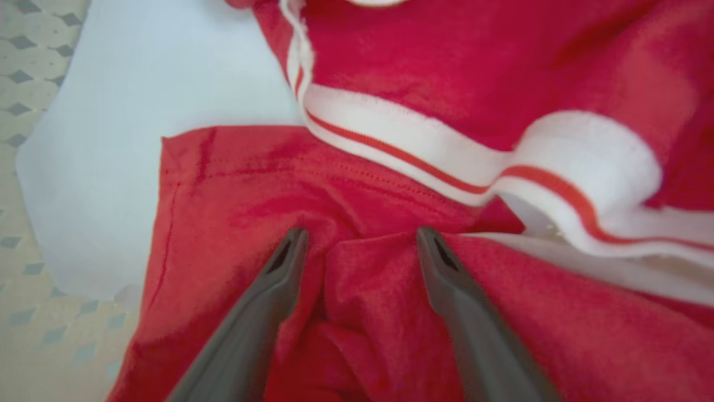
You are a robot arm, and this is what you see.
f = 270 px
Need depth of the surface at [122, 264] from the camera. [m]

about 0.117 metres

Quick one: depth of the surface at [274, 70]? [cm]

about 10.1 centimetres

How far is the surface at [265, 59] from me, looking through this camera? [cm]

about 10.0 centimetres

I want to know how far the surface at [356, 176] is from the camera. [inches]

about 4.1 inches

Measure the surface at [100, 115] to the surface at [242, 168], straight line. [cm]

about 6.3 centimetres

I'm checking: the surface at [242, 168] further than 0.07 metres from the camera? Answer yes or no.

yes

